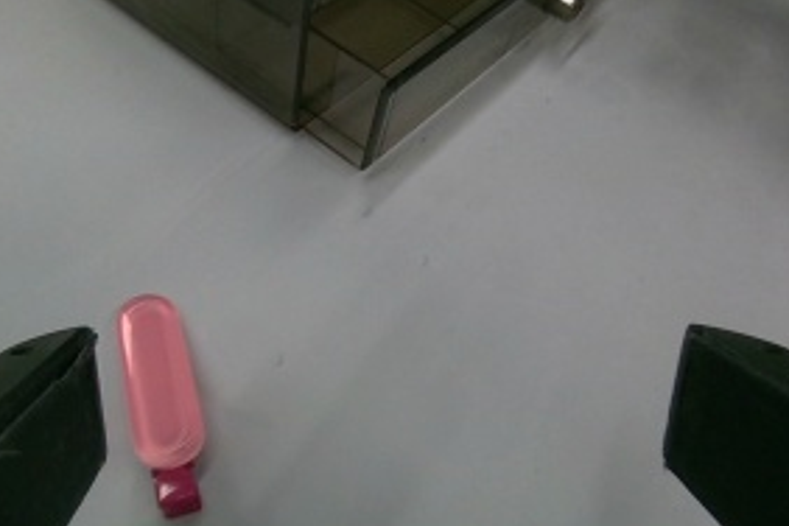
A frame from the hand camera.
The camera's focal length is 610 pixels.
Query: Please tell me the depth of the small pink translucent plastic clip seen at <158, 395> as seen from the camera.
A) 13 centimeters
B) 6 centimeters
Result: A
